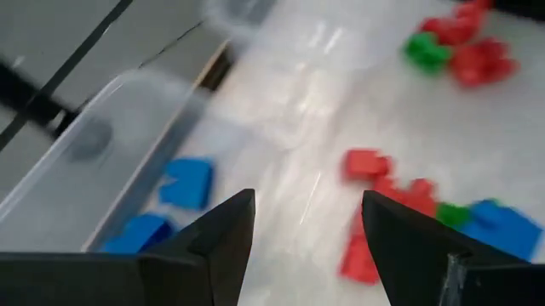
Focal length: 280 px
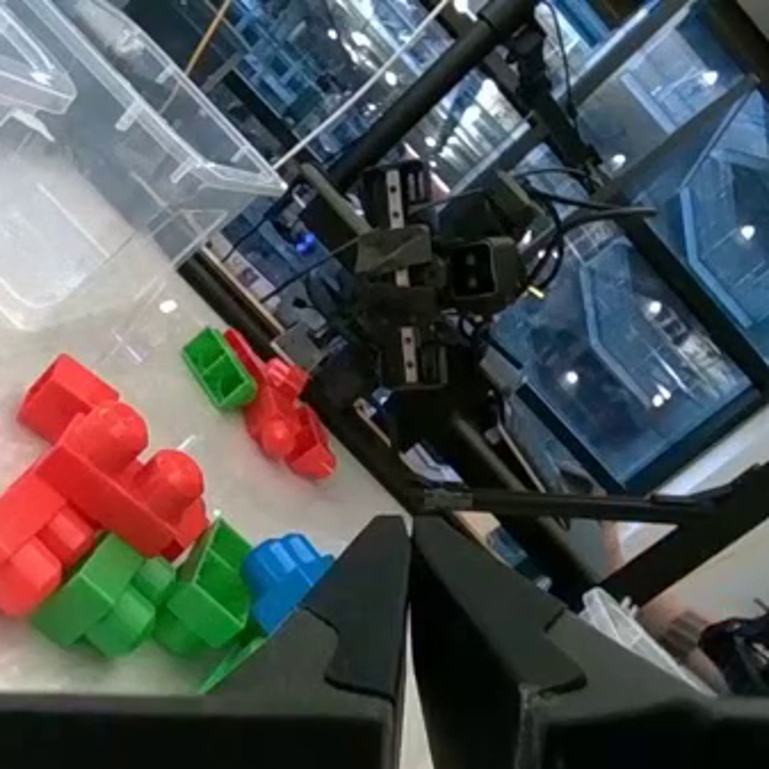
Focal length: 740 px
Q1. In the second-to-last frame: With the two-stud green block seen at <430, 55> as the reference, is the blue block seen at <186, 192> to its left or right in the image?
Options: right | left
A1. left

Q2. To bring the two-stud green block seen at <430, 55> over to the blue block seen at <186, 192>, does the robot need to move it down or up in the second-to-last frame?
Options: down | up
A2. down

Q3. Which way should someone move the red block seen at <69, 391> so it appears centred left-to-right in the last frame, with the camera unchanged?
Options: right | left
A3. right

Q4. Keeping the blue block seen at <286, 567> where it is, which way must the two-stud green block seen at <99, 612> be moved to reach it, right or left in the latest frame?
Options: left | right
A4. right

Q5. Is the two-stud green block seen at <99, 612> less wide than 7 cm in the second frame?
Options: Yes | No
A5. Yes

